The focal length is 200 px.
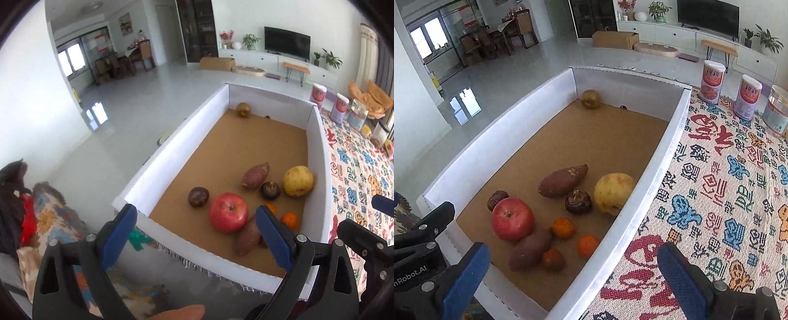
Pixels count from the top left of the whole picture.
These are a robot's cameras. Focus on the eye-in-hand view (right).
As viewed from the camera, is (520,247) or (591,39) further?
(591,39)

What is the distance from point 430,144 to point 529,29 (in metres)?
3.199

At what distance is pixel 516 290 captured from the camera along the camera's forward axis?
212 mm

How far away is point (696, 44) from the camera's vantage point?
2.026 metres

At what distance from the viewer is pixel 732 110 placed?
0.462m

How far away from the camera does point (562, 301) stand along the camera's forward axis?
0.137m

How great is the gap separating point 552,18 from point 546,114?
4.344 metres

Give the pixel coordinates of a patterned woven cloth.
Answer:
(746, 190)

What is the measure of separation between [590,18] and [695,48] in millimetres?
1678

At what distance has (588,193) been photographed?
0.323 meters

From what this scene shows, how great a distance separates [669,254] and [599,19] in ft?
11.172

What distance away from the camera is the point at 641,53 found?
2.308 m

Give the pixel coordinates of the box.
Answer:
(649, 197)

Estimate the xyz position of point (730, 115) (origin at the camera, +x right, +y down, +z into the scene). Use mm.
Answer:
(386, -137, 438)

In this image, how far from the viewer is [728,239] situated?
23.7 centimetres

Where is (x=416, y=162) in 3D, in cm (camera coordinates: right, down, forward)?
(-166.8, -4.4, 135.8)

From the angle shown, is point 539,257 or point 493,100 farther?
point 493,100

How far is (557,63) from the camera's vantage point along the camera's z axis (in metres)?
2.404

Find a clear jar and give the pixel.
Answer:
[777,110]

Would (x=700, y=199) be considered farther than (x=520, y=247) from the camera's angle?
Yes
